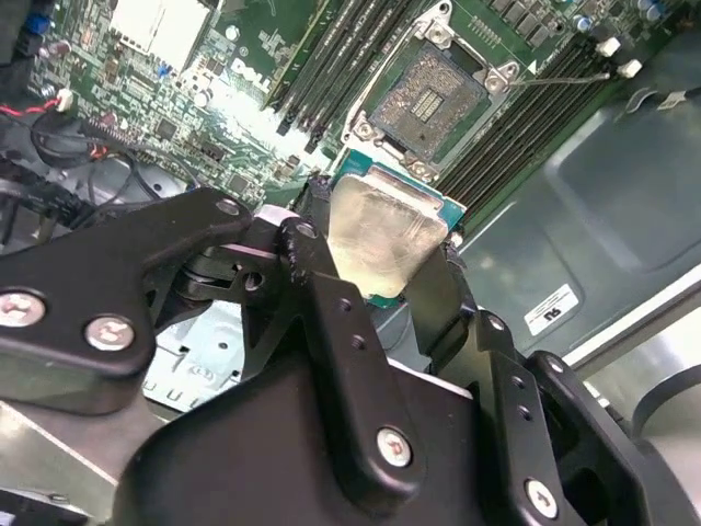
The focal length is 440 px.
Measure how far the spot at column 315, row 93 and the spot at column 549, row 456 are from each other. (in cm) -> 24.7 centimetres
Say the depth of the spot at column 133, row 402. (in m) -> 0.063 metres
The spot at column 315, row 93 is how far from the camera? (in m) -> 0.272 metres
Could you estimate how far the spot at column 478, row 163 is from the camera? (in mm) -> 296 millimetres
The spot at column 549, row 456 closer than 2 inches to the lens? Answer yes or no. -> no
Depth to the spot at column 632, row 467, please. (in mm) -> 86 millimetres
